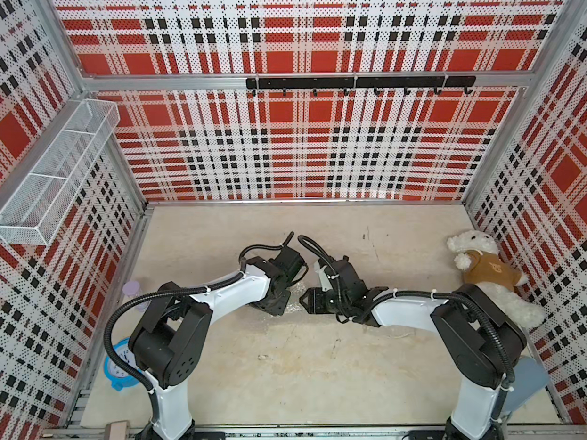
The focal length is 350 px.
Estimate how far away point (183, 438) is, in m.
0.649
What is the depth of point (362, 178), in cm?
123.1
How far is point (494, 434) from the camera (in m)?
0.764
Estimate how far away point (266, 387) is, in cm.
84.3
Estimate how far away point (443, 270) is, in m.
1.081
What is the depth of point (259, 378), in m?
0.854
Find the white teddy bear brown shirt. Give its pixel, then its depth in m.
(476, 254), 0.980 m
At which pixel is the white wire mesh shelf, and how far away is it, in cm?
(69, 156), 81.5 cm
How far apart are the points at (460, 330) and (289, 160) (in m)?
0.814
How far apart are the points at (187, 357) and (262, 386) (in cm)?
40.8
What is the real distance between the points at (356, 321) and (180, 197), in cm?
84.2
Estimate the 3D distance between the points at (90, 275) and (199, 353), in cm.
61.4
